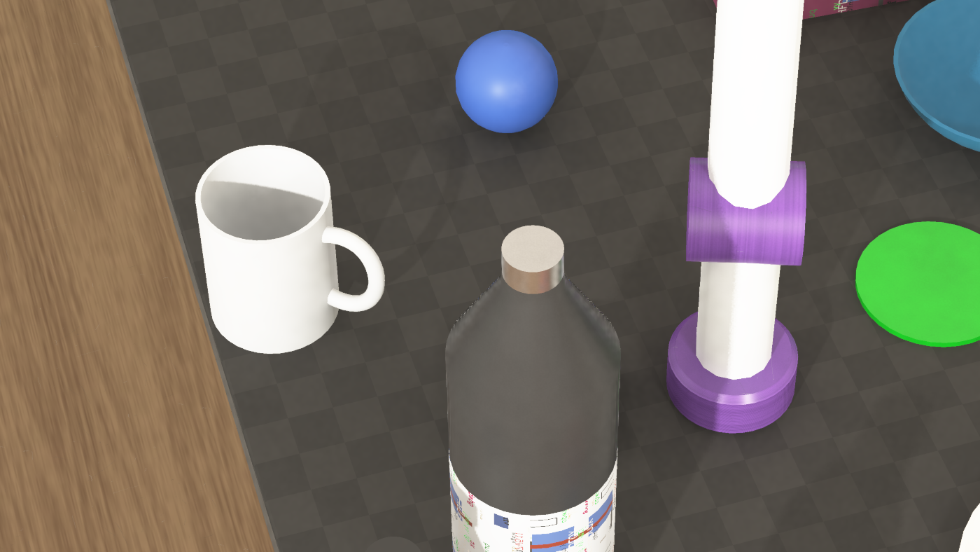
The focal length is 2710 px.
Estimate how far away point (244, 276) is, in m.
1.608
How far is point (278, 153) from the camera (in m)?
1.636
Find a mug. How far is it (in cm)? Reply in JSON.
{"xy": [283, 272], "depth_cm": 160.5}
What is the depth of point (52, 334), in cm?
286.6
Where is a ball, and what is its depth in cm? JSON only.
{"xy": [506, 81], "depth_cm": 173.0}
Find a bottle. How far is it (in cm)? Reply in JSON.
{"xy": [533, 410], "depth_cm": 132.6}
